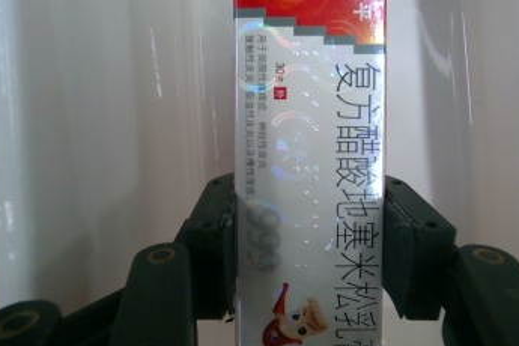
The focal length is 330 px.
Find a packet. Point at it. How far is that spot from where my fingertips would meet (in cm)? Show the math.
Where the fingertips would meet: at (302, 199), depth ≈ 11.2 cm
Packet: at (310, 42), depth ≈ 8.4 cm
Forward = object depth − fingertip depth = 8.4 − 11.2 = -2.8 cm
Right of the fingertips ≈ 0.0 cm
Down from the fingertips ≈ -4.2 cm
Straight-line distance = √(forward² + right² + down²) = √((-2.8)² + 0.0² + (-4.2)²) = 5.0 cm
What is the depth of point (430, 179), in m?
0.187
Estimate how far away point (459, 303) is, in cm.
6.6
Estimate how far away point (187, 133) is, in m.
0.185
